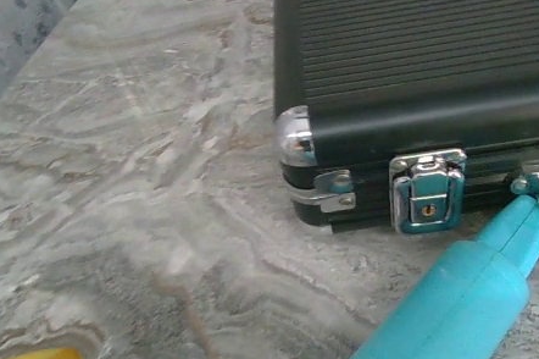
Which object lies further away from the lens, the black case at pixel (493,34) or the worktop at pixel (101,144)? the worktop
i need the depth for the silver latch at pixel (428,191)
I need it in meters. 0.171 m
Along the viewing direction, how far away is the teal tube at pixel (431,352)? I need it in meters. 0.140 m
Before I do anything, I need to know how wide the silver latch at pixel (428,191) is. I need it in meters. 0.027 m
